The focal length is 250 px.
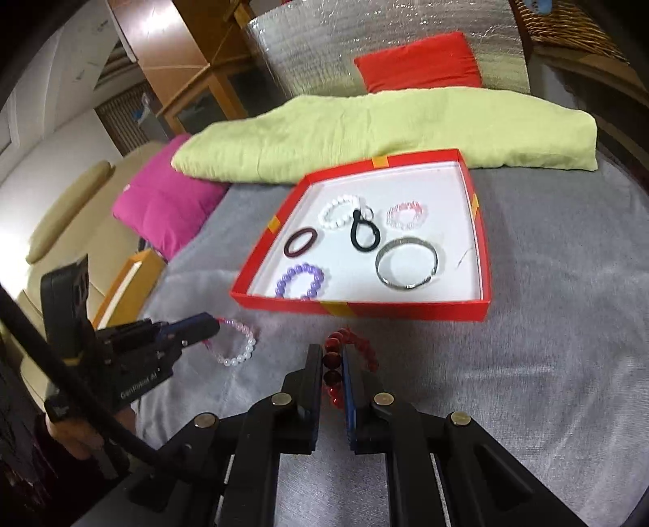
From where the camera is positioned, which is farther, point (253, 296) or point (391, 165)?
point (391, 165)

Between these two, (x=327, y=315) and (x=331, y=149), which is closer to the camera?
(x=327, y=315)

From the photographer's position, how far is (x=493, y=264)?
0.650ft

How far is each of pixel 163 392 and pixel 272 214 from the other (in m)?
0.34

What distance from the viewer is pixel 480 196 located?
10.25 inches

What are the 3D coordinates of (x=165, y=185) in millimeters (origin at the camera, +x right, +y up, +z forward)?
(-426, 260, 508)

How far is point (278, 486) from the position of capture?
5.85 inches

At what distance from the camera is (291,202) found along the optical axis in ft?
1.24

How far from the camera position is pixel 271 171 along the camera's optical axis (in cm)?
42.4

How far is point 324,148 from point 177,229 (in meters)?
0.38

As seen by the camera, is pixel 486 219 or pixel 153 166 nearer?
pixel 486 219

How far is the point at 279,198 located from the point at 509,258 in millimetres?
397

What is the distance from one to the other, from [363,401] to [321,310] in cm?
15.3

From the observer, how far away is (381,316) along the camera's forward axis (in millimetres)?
209

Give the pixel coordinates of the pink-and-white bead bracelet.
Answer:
(237, 343)

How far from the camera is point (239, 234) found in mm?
422

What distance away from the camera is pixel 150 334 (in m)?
0.18

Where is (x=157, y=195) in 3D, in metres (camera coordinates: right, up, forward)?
(-0.443, 0.233, 0.502)
